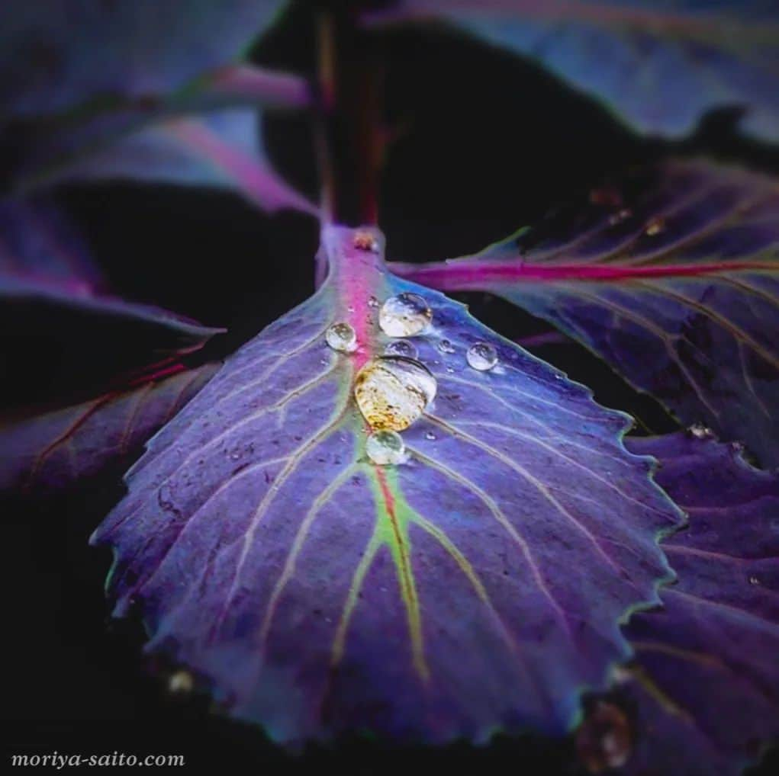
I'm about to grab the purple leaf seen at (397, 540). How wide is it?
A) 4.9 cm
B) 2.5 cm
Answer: A
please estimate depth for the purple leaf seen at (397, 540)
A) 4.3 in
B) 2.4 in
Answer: A
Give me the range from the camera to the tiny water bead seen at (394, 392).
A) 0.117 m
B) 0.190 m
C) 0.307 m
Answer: A
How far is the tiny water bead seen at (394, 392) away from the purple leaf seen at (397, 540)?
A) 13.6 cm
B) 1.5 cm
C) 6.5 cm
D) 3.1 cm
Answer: B
